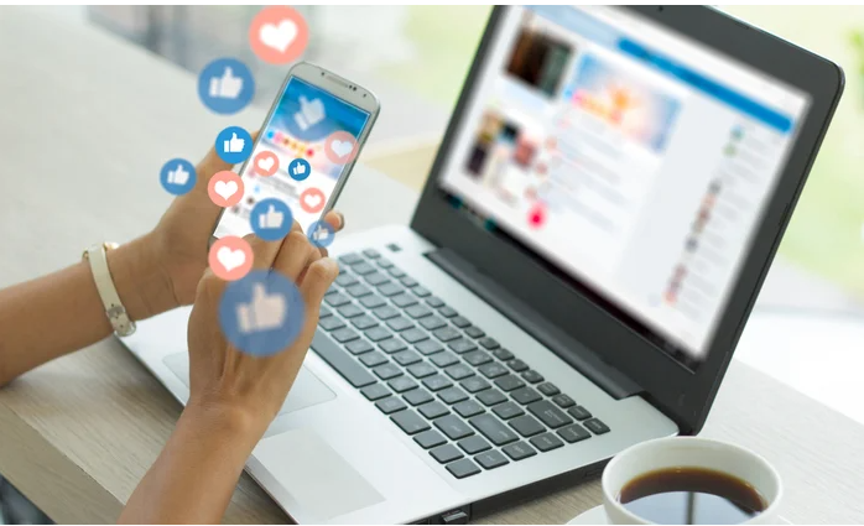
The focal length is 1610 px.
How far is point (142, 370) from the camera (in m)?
0.973
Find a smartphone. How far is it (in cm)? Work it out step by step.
Pixel: (307, 137)
Edge pixels: (212, 241), (350, 82)
Span in the image = sqrt((350 - 212)^2 + (241 - 82)^2) = 211 px
True span: about 12.7 cm
Distance = focal length * true span / span in the image = 1610 * 12.7 / 211 = 96.9 cm
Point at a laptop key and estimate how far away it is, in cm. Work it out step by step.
Pixel: (341, 362)
Edge pixels: (313, 338), (370, 384)
Span in the image = sqrt((370 - 313)^2 + (384 - 338)^2) = 73 px
True span: about 4.4 cm
Distance = focal length * true span / span in the image = 1610 * 4.4 / 73 = 97.0 cm
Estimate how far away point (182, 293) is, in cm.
99.4
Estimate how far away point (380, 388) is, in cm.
94.1
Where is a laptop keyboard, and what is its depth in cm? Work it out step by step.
Pixel: (441, 373)
Edge pixels: (327, 293), (552, 449)
Span in the image = sqrt((552 - 327)^2 + (449 - 293)^2) = 274 px
True span: about 16.2 cm
Distance = focal length * true span / span in the image = 1610 * 16.2 / 274 = 95.2 cm
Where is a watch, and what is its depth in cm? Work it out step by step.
Pixel: (108, 288)
Edge pixels: (93, 245), (124, 336)
Span in the image = sqrt((124 - 93)^2 + (336 - 245)^2) = 96 px
True span: about 5.8 cm
Distance = focal length * true span / span in the image = 1610 * 5.8 / 96 = 97.3 cm
